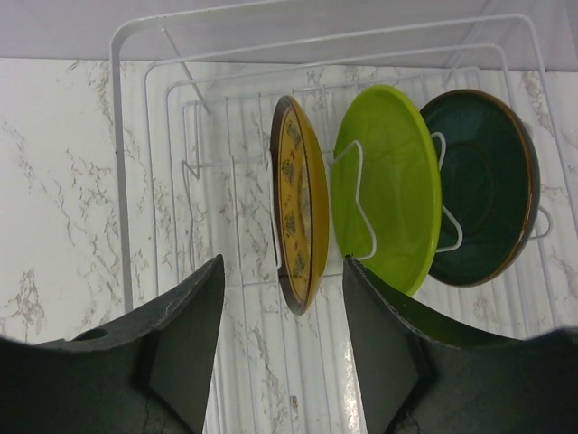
Would the lime green plate seen at (388, 181) sit on the left once the photo is rotated through 180 degrees? -> Yes
Rotate the picture 90 degrees anticlockwise: which edge, bottom or top, is the lime green plate seen at (388, 181) now closer to? -> Top
